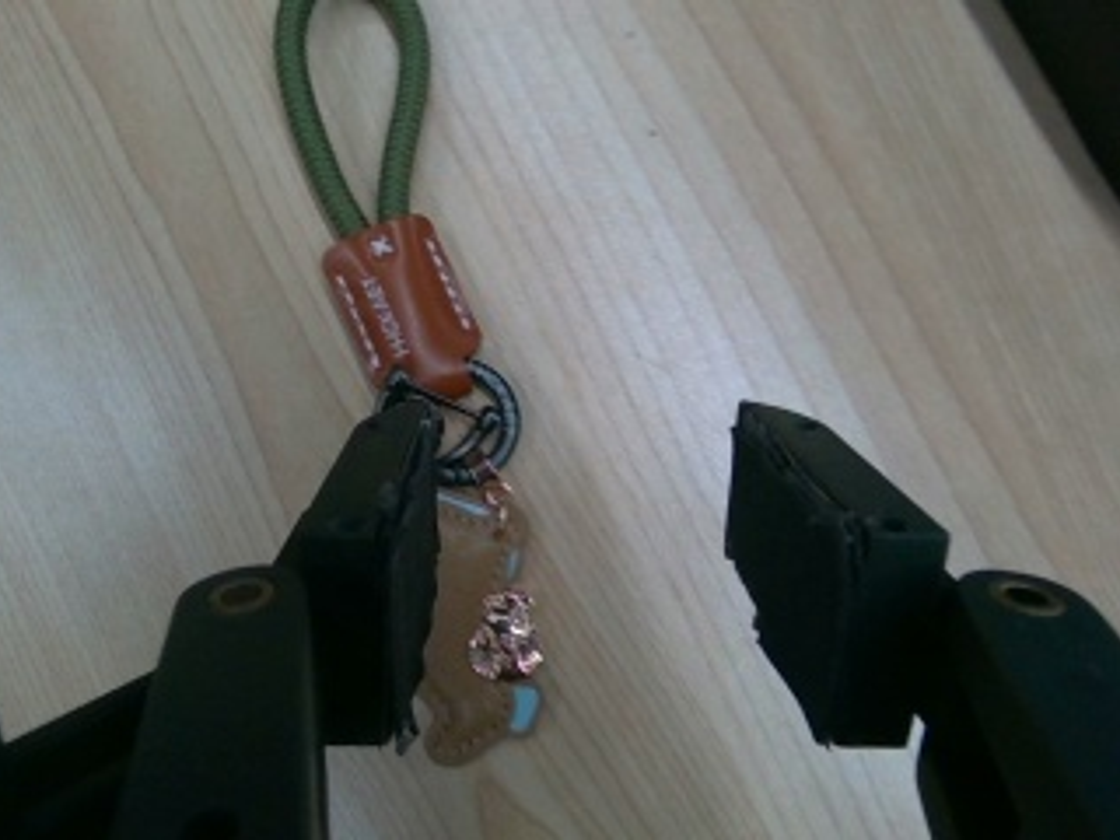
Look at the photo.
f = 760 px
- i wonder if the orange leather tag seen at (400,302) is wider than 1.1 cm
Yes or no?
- yes
